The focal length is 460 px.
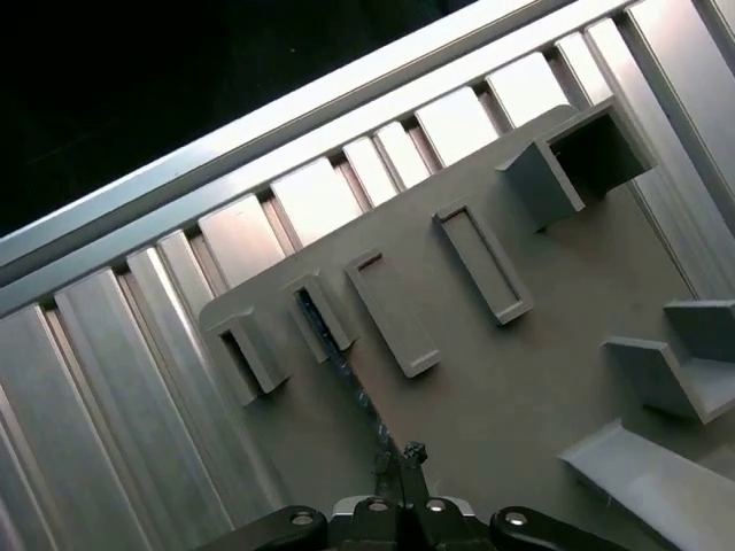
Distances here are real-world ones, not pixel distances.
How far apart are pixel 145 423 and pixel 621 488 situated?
0.206 metres

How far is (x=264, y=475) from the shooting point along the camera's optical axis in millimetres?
213

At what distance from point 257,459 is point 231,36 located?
107.8 cm

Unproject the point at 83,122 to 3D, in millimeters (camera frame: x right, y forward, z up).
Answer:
(-646, 1028, 365)

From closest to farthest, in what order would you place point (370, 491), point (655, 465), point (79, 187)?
point (655, 465)
point (370, 491)
point (79, 187)

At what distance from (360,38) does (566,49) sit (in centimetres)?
92.9

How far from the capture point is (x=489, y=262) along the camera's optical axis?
202 millimetres

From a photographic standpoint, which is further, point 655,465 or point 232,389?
point 232,389

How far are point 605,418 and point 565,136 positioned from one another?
0.128 meters

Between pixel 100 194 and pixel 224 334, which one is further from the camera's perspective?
pixel 100 194

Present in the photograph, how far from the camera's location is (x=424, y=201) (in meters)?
0.214

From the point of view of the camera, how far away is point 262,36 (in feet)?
3.396

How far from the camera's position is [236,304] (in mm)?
213

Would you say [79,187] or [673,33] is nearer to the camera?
[673,33]

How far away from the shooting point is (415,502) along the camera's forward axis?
12.4cm

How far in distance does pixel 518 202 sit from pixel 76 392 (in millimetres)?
229

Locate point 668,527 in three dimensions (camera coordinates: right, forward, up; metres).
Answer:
(0.092, 0.137, -0.075)

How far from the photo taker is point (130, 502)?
0.214 meters

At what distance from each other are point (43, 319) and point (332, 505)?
0.542 ft

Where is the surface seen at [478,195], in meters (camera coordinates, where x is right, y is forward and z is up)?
(0.053, 0.213, 0.040)

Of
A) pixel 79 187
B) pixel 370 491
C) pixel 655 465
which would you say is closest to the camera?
pixel 655 465

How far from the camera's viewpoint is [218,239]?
221 mm

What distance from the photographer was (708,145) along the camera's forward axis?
220 millimetres
